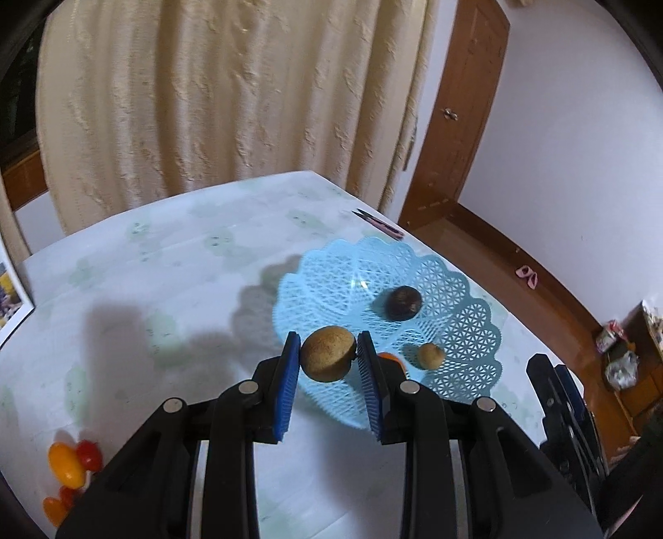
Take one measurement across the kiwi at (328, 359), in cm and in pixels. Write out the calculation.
Physical size ≈ 2.7 cm
Edges: (328, 326), (328, 382)
Size in pixels = 382 - 326 = 56 px
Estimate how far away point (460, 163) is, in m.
1.766
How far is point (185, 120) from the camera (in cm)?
40.2
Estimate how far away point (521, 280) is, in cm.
177.8
